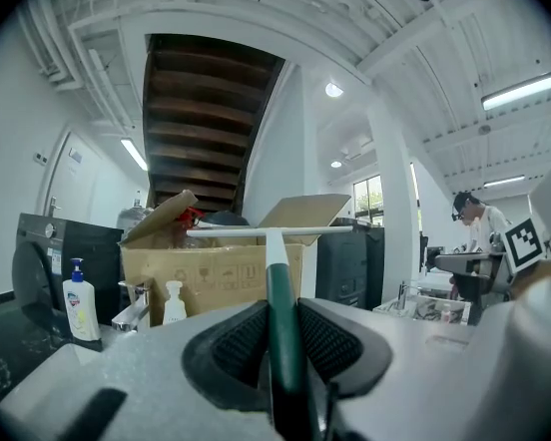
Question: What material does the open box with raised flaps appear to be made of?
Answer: It appears to be made of brown cardboard.

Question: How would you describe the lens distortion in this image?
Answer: The image has strong fisheye distortion, with straight lines appearing curved and the corners darkened.

Question: distance between point x=244, y=171 and the cardboard box at x=209, y=272 in cm?
Answer: 176

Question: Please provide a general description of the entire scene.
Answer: The wide-angle photo shows an indoor space with white walls and the underside of a dark staircase overhead. A gripper holds a tool with a green handle above a pale surface, with an open box, pump bottles and a faucet beyond it. A person wearing a dark cap is in the background on the right.

